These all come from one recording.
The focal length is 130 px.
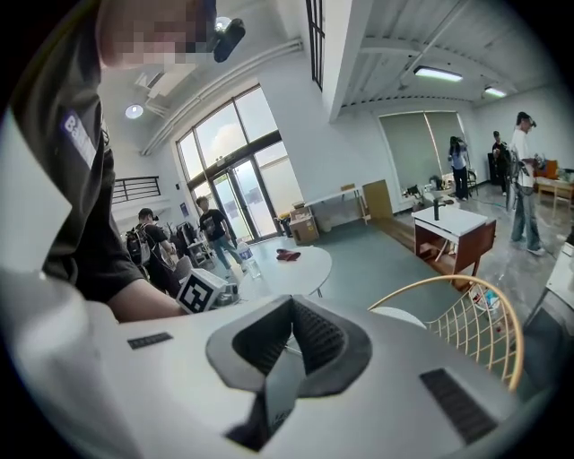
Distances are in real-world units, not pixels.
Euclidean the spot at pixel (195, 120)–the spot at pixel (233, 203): 10.3 feet.
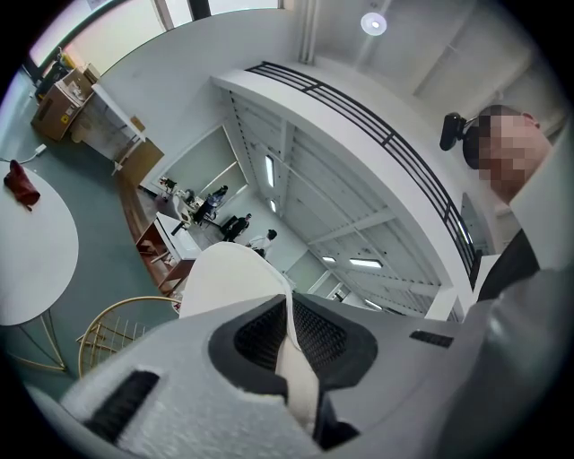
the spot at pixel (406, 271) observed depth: 7.0 feet.
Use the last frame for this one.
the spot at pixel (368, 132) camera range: 4.9 feet.
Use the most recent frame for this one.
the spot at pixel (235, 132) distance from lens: 10.6 feet.
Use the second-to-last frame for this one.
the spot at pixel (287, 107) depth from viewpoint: 8.6 feet.
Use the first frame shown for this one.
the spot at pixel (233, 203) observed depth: 12.4 feet.
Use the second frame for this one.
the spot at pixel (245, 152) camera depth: 13.8 feet.
